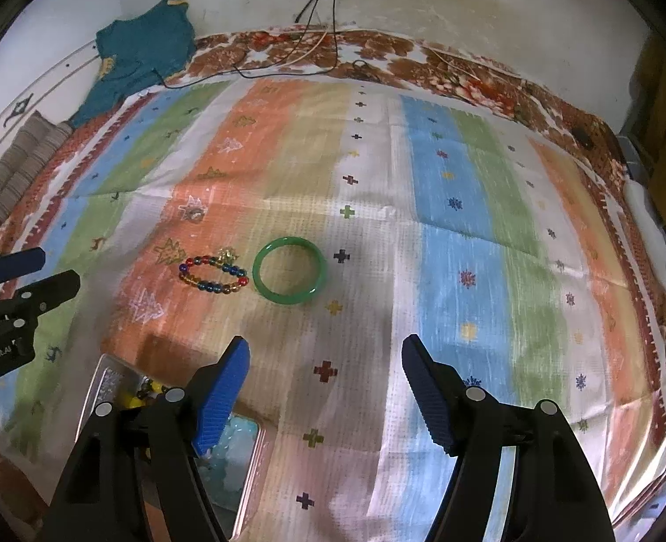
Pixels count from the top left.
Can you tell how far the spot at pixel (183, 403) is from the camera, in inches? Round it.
About 3 in.

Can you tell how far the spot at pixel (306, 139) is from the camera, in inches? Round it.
About 15 in.

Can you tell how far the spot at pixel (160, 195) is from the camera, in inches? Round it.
About 12 in.

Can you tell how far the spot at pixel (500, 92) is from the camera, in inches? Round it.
About 21 in.

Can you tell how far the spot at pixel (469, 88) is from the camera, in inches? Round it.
About 21 in.

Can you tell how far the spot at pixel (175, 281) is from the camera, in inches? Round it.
About 10 in.

